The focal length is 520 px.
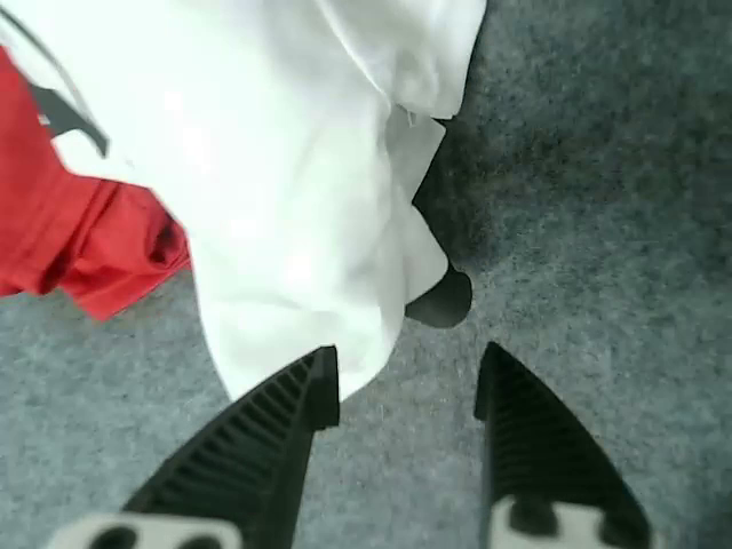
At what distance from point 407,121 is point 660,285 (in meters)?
0.102

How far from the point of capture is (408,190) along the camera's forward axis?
170mm

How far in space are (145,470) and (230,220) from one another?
16.4cm

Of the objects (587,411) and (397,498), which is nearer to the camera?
(587,411)

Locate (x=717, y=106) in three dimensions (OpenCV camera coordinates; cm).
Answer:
(11.1, -5.3, 16.1)

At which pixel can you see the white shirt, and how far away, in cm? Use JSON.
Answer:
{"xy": [262, 170], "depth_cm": 13.4}

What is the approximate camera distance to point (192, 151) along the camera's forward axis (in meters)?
0.135

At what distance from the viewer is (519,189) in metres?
0.181

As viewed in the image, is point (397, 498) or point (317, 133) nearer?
point (317, 133)

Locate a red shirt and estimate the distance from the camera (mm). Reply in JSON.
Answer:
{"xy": [81, 239], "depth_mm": 208}

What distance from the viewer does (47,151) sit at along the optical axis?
20.3 cm

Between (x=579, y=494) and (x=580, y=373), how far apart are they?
0.366 ft

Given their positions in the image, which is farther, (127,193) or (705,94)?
(127,193)

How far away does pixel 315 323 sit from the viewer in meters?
0.162

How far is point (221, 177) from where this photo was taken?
137 mm

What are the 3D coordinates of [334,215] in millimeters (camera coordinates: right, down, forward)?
(-8, -16, 136)

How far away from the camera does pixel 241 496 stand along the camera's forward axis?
0.274 feet

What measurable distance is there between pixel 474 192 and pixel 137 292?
146 millimetres

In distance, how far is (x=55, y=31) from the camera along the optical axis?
132 millimetres
